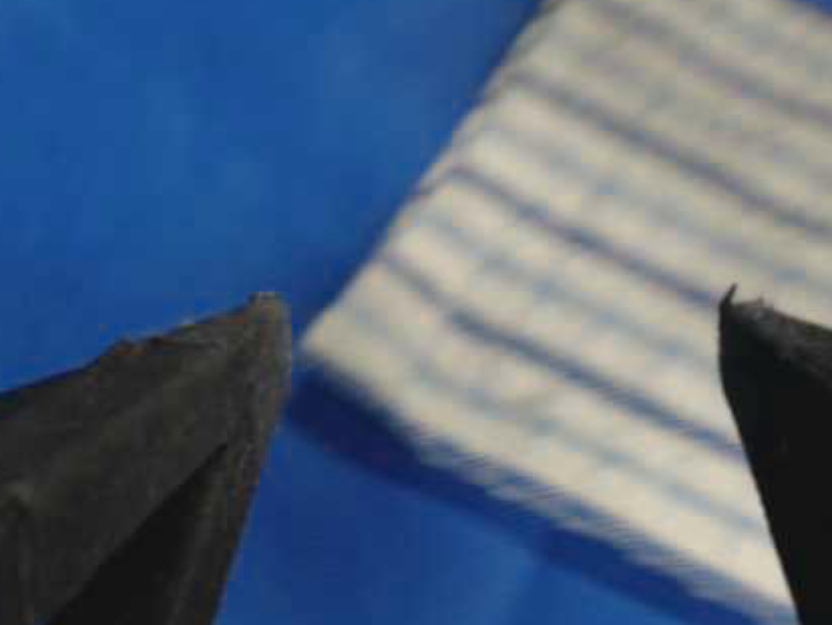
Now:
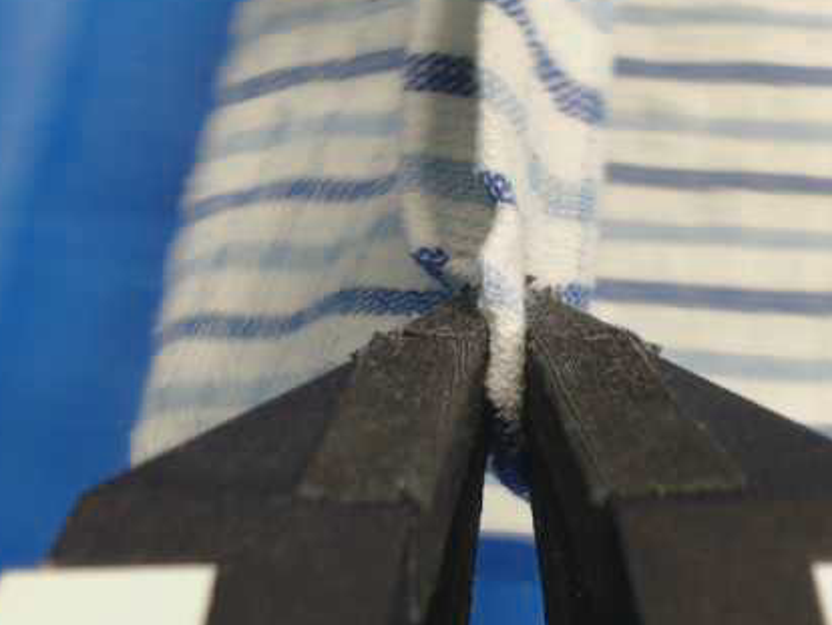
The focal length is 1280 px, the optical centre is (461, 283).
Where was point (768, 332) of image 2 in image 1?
out of view
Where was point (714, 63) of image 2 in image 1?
out of view
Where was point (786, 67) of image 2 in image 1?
out of view
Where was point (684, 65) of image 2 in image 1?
out of view
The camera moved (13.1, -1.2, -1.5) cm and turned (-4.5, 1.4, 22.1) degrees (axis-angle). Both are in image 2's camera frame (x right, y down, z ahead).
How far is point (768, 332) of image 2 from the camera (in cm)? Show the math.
Same point in image 1: out of view, so can't triangulate
Depth by eye: about 23.8 cm
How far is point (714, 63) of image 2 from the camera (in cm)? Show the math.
Same point in image 1: out of view, so can't triangulate
Depth by eye: about 26.1 cm
